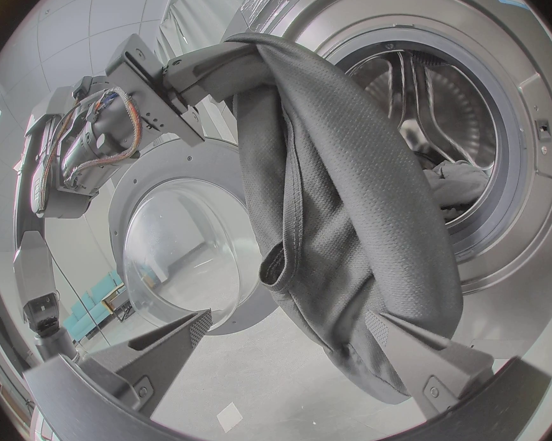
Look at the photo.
Question: Is the point at x=144, y=201 nearer to the camera than the point at x=256, y=315, or the other way round?
Answer: the point at x=144, y=201

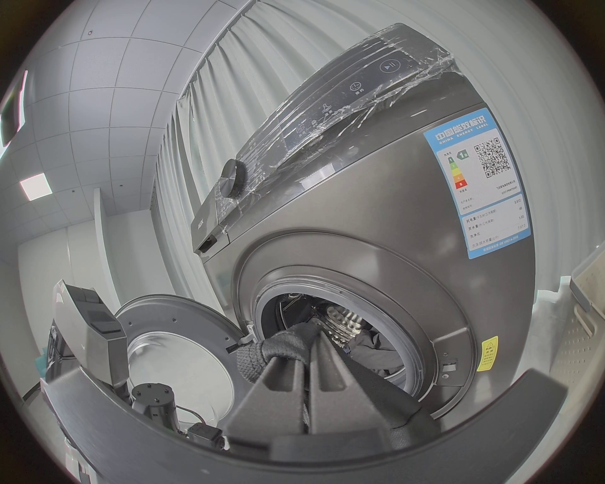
Question: Is the point at x=230, y=101 nearer to the camera than the point at x=403, y=307, or the other way round?
Answer: the point at x=403, y=307

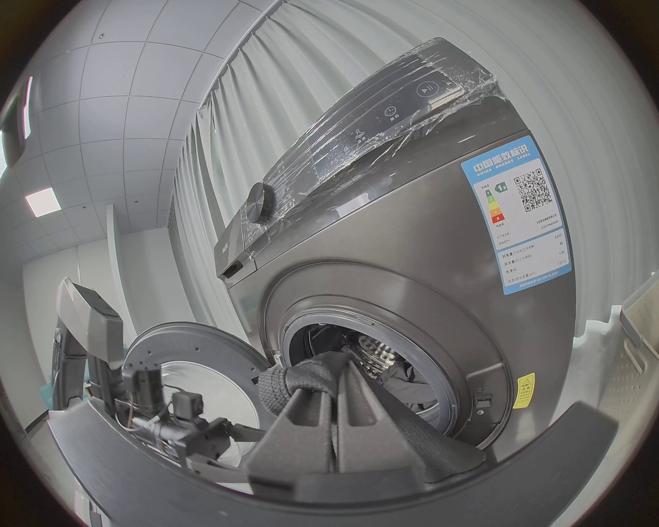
Question: Is the point at x=270, y=349 nearer to the camera than the point at x=334, y=292, or the other way round?
Answer: the point at x=334, y=292

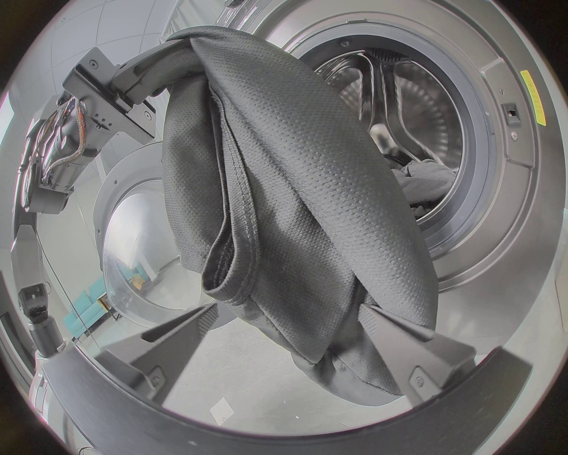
Question: Is the point at x=181, y=146 nearer to the camera than the point at x=403, y=177, or the other way round?
Answer: the point at x=181, y=146

